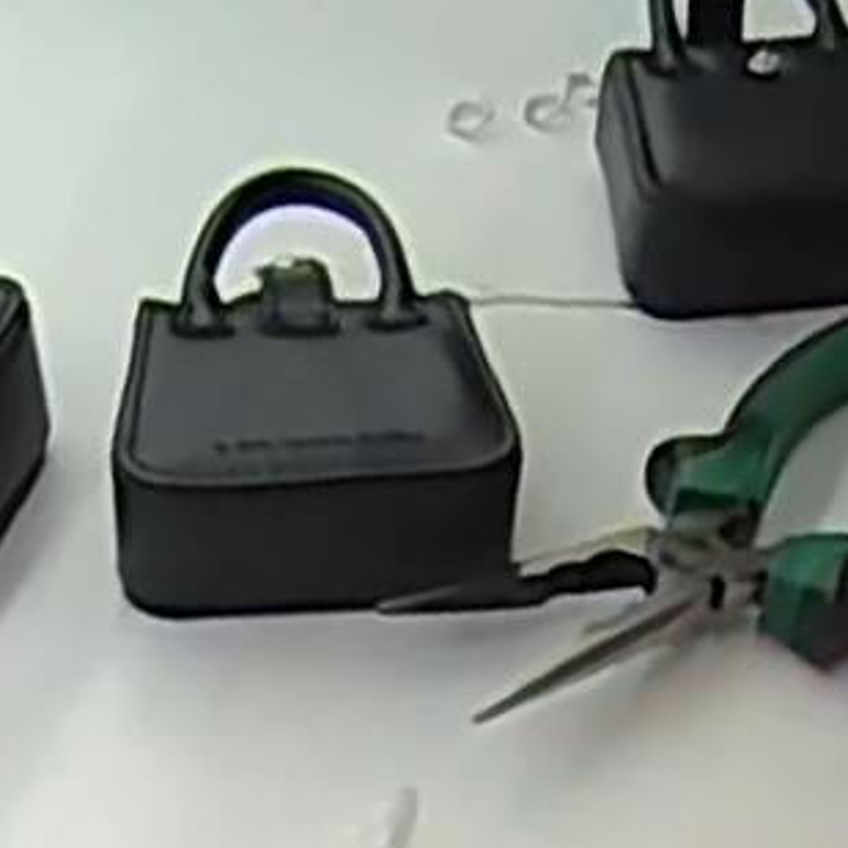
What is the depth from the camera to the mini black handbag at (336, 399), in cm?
43.1
